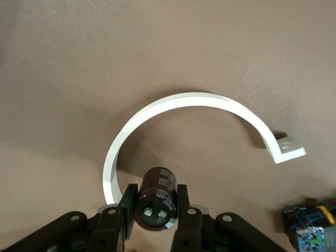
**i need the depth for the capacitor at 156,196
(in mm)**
135

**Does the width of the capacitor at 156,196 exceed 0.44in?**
yes

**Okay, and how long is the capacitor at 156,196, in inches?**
2.0

